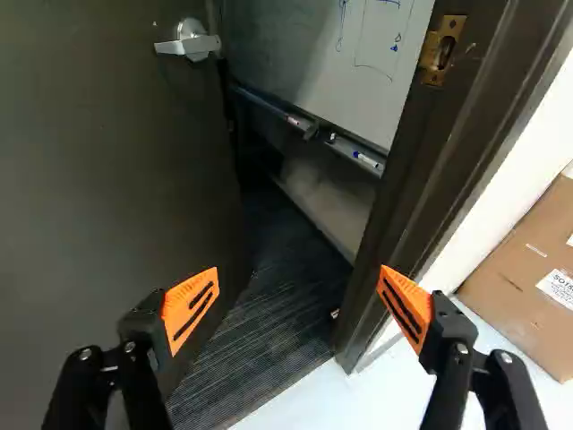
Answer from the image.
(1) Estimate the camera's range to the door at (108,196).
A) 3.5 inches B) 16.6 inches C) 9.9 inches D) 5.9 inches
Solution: B) 16.6 inches
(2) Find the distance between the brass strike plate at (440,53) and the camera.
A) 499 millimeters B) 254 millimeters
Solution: B) 254 millimeters
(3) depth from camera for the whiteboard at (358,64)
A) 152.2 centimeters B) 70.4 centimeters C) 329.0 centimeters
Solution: B) 70.4 centimeters
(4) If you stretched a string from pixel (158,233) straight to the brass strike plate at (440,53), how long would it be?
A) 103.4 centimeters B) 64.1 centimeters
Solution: B) 64.1 centimeters
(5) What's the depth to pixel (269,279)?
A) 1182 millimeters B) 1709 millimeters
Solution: A) 1182 millimeters
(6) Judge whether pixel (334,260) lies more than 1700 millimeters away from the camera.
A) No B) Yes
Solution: A) No
